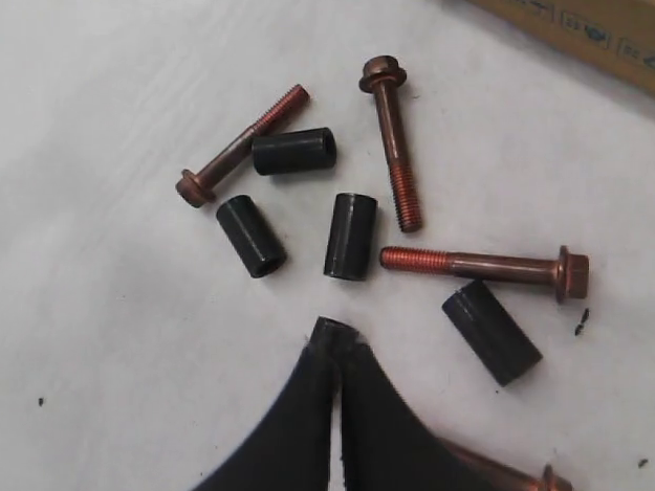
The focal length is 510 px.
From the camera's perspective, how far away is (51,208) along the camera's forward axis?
274 mm

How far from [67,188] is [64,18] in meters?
0.107

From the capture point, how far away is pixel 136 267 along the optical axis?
250 mm

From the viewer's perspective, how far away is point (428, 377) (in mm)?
196

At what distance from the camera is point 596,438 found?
0.175m

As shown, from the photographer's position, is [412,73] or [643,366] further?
[412,73]

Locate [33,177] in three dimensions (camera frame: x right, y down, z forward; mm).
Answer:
(-162, -38, 283)

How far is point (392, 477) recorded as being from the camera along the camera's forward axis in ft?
0.215

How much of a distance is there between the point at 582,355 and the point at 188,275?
16.6 centimetres

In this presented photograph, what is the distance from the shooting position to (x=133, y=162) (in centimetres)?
26.1

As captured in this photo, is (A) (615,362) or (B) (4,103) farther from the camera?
(B) (4,103)

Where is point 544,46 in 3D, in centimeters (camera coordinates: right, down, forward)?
(8.6, -7.9, 20.0)

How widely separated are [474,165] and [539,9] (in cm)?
6.0

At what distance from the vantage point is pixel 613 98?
0.189 m

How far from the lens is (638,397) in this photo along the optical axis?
17.2 centimetres

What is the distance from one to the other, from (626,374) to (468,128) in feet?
0.346

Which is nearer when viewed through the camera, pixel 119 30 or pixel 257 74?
pixel 257 74

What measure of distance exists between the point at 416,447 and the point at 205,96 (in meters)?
0.220

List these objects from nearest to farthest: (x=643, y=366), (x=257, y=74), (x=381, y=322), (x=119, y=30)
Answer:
(x=643, y=366), (x=381, y=322), (x=257, y=74), (x=119, y=30)

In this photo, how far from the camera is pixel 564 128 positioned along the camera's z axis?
193mm

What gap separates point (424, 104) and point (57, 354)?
0.213 meters

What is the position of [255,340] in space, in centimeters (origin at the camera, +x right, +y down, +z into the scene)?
(-3.1, 4.1, 22.3)

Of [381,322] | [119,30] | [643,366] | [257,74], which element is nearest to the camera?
[643,366]
